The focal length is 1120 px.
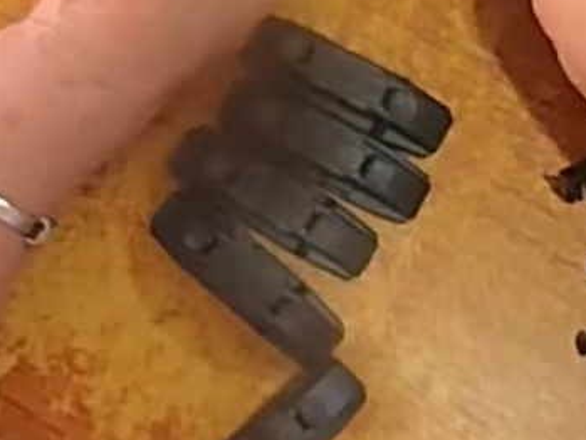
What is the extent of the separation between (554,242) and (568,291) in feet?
0.055

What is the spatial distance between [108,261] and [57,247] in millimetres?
18

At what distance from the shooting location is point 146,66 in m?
0.333

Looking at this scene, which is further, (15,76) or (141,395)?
(141,395)

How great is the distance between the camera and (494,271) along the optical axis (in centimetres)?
38.1

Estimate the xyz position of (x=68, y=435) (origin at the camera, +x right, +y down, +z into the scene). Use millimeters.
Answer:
(-76, 73, 375)

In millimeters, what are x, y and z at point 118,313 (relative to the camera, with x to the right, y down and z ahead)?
(-60, 32, 379)

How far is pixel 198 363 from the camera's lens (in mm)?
378

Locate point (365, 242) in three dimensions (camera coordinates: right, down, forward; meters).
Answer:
(0.024, 0.008, 0.373)

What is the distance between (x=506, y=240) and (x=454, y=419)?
6.2 centimetres

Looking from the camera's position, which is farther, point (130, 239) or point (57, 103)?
point (130, 239)

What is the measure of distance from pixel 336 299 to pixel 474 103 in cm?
8.2

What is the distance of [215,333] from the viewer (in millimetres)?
379

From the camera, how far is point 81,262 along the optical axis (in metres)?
0.381

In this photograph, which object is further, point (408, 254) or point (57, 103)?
point (408, 254)

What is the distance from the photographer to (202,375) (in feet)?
1.241

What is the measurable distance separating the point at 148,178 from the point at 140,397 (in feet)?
0.244

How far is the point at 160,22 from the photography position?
13.02 inches

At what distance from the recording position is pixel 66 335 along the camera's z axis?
0.380m

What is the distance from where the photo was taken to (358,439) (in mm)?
377

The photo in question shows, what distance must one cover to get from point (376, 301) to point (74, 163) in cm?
11.3
